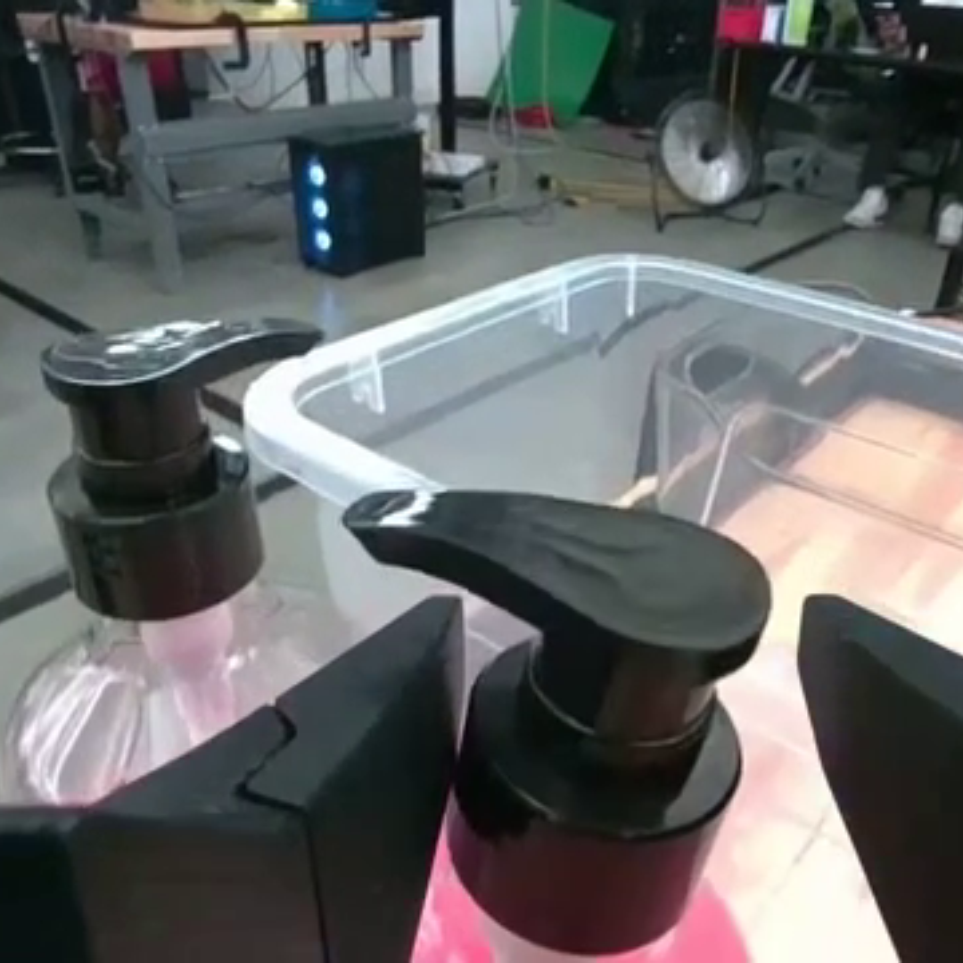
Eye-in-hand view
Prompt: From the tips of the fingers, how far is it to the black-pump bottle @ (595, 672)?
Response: 2.4 centimeters

